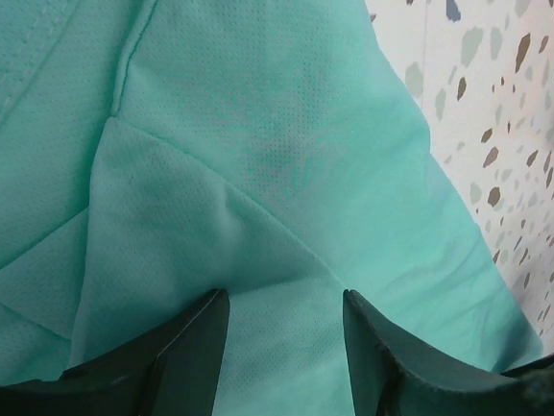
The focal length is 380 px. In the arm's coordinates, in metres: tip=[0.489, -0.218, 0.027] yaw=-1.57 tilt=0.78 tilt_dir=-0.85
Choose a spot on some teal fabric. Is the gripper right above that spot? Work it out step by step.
Teal fabric: at (196, 146)
Where the gripper would land: (259, 278)
Gap right in the image ≈ -0.022 m
Gap up in the image ≈ 0.057 m
Image right, in the arm's axes = (cos(yaw), sin(yaw)) = (cos(-1.57), sin(-1.57)) = (0.001, -1.000)
Image up, in the arm's axes = (-sin(yaw), cos(yaw)) = (1.000, 0.001)
Move = gap right × image right + gap up × image up = -0.022 × (0.001, -1.000) + 0.057 × (1.000, 0.001) = (0.057, 0.022) m
New position = tip + move = (0.489, -0.218) + (0.057, 0.022) = (0.546, -0.196) m
Length of the move = √(0.057² + 0.022²) = 0.061 m
Lined up (within 0.02 m)? 0.061 ≥ 0.02, so no
